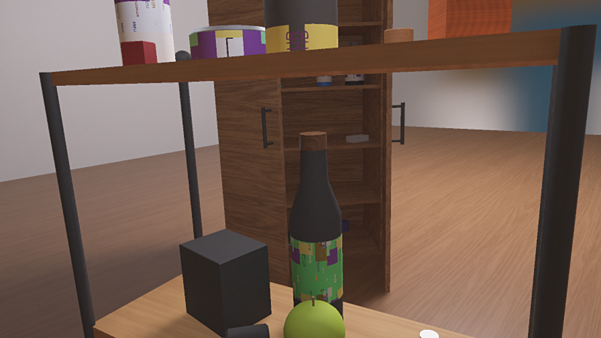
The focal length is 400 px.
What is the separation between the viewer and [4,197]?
7.860ft

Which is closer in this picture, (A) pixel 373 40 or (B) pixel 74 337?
(B) pixel 74 337

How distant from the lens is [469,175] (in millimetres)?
2488

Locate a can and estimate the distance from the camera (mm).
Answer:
[227, 41], 383 mm

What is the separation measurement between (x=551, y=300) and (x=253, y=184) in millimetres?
1042

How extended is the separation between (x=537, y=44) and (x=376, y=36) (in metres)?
1.182

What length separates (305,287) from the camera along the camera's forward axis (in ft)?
1.478

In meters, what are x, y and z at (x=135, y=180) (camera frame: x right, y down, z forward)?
(-1.111, 0.079, 2.697)

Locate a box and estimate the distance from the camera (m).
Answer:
(226, 280), 0.448 m

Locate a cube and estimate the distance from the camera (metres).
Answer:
(138, 52), 0.383 metres

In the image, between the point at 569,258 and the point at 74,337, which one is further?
the point at 74,337

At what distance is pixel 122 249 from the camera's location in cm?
154.8

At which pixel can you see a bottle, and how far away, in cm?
[316,229], 43.2 cm

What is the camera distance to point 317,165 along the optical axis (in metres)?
0.433

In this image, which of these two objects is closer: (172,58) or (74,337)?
(172,58)

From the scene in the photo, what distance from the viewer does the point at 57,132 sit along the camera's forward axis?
1.451ft

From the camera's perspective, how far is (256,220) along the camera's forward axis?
124.1 centimetres

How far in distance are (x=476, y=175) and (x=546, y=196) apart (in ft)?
8.098

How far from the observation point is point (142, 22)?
44.1 cm

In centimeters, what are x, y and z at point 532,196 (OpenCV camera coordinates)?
(116.5, 14.0, 200.9)

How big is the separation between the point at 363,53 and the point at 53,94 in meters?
0.361
